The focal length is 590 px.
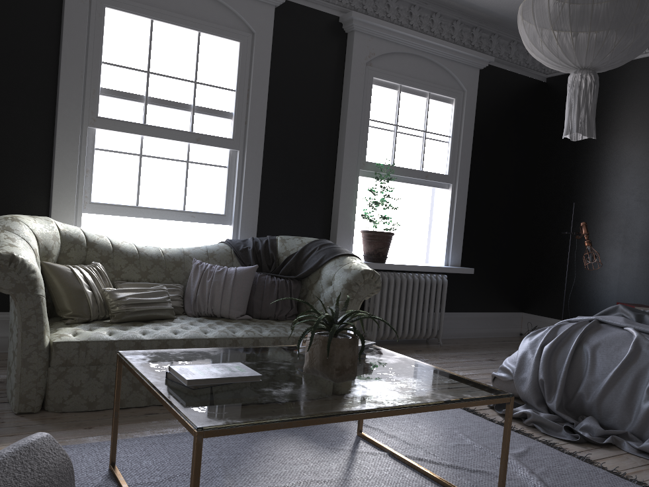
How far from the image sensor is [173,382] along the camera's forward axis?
227cm

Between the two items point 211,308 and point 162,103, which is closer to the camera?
point 211,308

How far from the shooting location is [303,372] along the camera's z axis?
261 cm

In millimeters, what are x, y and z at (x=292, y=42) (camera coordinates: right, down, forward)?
(-327, -2021, 5959)

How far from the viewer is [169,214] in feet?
17.6

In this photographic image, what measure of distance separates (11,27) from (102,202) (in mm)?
1513

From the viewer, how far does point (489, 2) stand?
6.63 metres

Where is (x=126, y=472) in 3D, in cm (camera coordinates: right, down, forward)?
(-93, 107, 270)

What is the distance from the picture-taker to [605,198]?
715 centimetres

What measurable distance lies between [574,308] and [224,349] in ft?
18.9

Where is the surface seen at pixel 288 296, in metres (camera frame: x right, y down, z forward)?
(-0.29, 0.43, 4.82)

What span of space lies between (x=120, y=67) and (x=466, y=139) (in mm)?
4047

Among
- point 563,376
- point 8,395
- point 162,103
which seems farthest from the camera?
point 162,103

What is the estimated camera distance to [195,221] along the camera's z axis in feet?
18.0

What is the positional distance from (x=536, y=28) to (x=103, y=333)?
3138 mm

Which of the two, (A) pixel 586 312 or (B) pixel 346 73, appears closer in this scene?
(B) pixel 346 73

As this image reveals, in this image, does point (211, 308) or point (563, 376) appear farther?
point (211, 308)

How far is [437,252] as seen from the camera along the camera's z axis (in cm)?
734

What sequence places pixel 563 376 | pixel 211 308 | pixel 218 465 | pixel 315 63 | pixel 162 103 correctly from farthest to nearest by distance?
pixel 315 63
pixel 162 103
pixel 211 308
pixel 563 376
pixel 218 465

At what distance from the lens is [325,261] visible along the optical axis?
4.85 meters

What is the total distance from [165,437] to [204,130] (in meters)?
3.10

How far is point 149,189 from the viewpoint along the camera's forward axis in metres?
5.27

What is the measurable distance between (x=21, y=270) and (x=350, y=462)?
2.12 m
